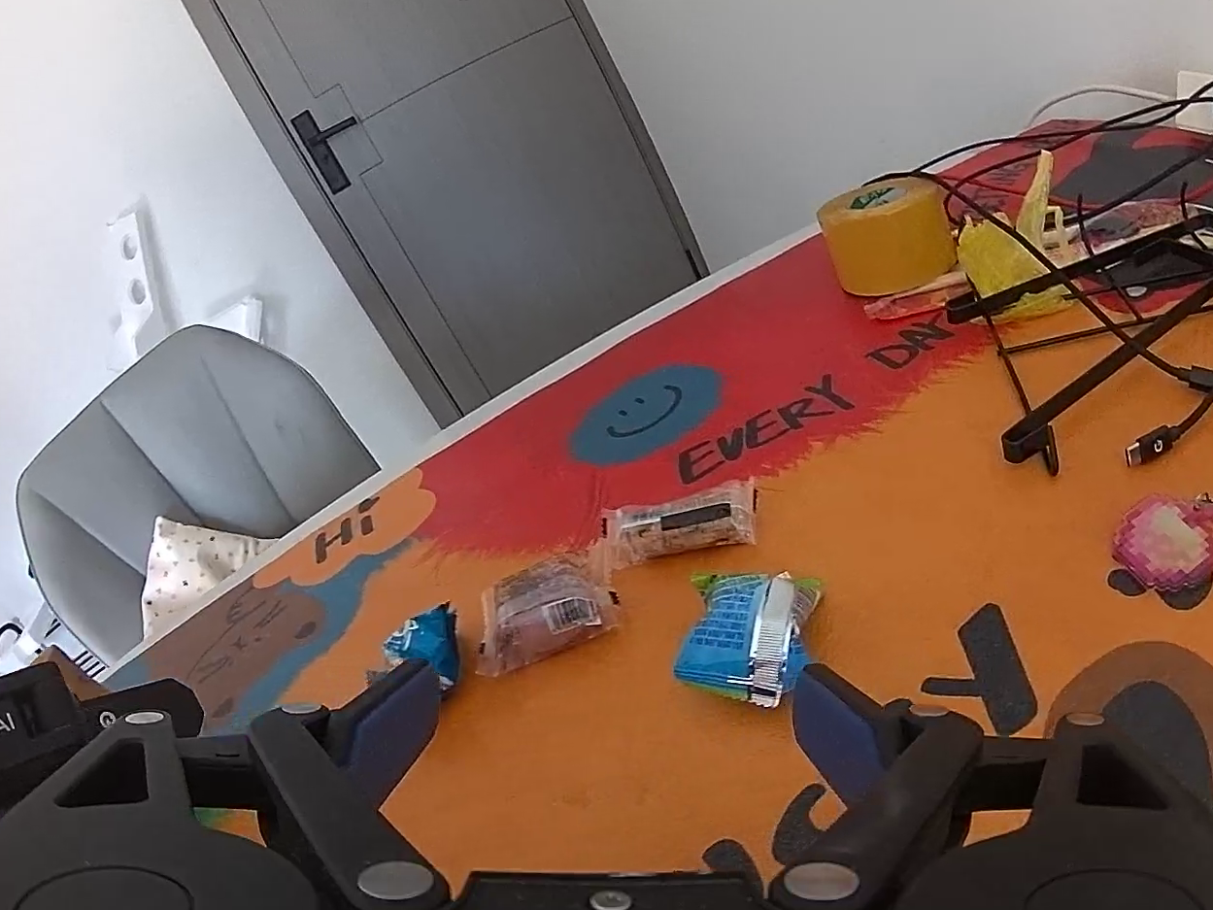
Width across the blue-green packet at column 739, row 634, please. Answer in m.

0.036

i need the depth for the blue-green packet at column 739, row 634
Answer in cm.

22.2

